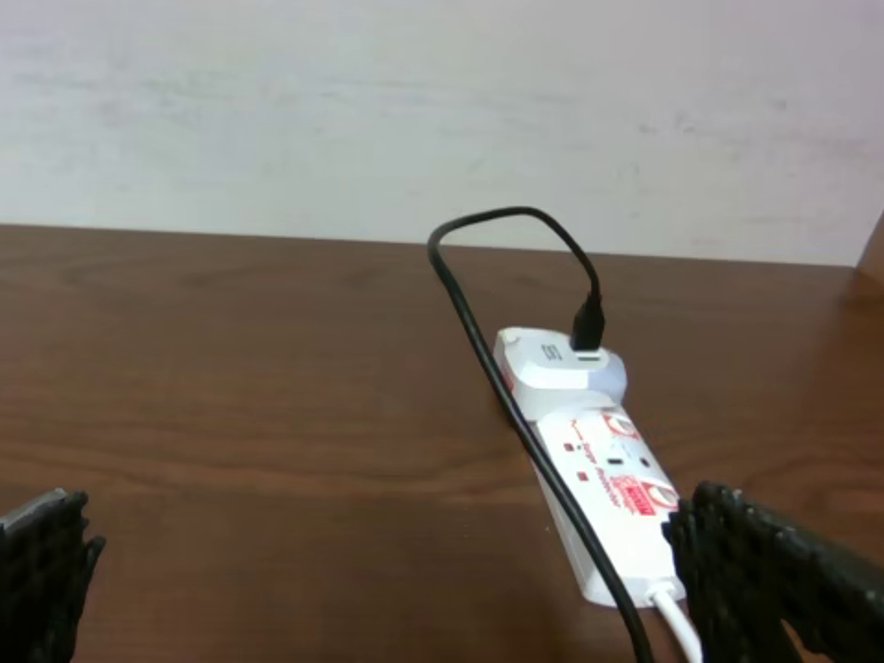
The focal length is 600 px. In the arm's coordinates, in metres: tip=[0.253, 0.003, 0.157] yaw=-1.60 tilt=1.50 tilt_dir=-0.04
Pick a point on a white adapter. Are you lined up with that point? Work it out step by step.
White adapter: at (568, 383)
Spot straight below the gripper: below the picture
Offset right in the picture ≈ 0.120 m
Offset up in the picture ≈ 0.222 m
Picture right, in the arm's axes = (cos(yaw), sin(yaw)) = (cos(-1.60), sin(-1.60)) = (-0.029, -1.000)
Picture up, in the arm's axes = (-sin(yaw), cos(yaw)) = (1.000, -0.029)
Move = offset right · picture right + offset up · picture up = 0.120 · (-0.029, -1.000) + 0.222 · (1.000, -0.029) = (0.219, -0.126) m
New position = tip + move = (0.253, 0.003) + (0.219, -0.126) = (0.472, -0.123) m
Length of the move = √(0.219² + (-0.126)²) = 0.253 m
Lined up (within 0.02 m)? 0.253 ≥ 0.02, so no
